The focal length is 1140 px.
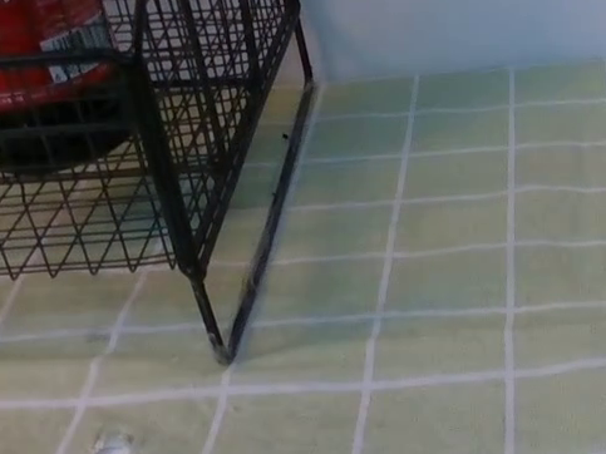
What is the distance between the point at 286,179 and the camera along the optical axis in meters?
0.521

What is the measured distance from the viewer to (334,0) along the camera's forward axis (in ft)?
1.909

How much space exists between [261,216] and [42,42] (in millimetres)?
109

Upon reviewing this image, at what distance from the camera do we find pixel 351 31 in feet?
1.939

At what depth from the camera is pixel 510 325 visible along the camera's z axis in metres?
0.406

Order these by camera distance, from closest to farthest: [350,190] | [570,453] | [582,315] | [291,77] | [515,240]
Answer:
[570,453], [582,315], [515,240], [350,190], [291,77]

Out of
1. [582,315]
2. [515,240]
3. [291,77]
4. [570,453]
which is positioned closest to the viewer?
[570,453]

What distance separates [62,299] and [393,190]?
143 millimetres

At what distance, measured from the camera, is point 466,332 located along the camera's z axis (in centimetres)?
40.6

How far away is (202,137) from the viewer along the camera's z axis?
0.467m

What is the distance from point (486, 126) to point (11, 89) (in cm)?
21.0

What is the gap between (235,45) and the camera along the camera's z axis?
0.511 metres

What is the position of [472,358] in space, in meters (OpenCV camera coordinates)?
(0.059, 0.046, 0.393)

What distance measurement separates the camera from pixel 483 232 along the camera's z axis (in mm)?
460

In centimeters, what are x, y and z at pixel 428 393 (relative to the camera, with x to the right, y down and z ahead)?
(4.2, 5.6, 38.3)

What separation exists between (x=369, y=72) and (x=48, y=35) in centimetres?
19.0

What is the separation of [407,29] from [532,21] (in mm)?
64

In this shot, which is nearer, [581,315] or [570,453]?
[570,453]

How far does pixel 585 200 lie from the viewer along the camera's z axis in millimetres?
468

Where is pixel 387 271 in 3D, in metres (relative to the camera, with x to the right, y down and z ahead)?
(0.033, 0.017, 0.449)

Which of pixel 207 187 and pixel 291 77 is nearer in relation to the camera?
pixel 207 187

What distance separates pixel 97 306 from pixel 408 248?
0.123 m
